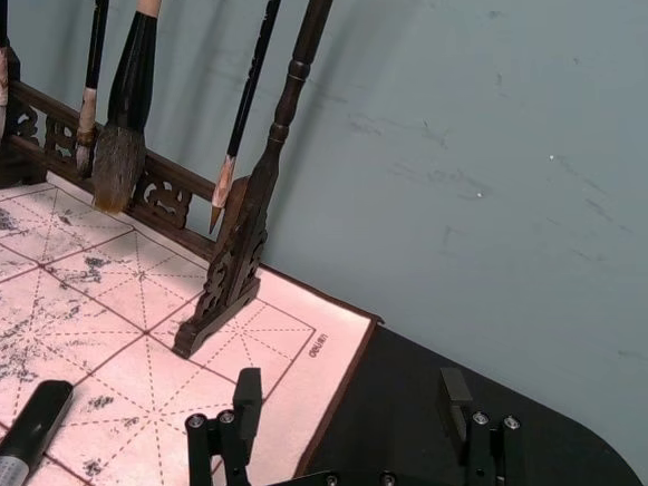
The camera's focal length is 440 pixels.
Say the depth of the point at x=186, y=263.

Around 40.6 centimeters

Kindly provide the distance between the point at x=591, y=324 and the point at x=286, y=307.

Around 27.4 centimeters

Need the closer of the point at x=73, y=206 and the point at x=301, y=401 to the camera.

The point at x=301, y=401

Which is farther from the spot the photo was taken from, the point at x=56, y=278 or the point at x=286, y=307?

The point at x=286, y=307

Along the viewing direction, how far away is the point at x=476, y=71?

Around 34.5 centimeters

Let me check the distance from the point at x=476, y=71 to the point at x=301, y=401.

Around 28.5 centimeters

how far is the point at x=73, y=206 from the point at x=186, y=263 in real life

Around 12.7 centimeters

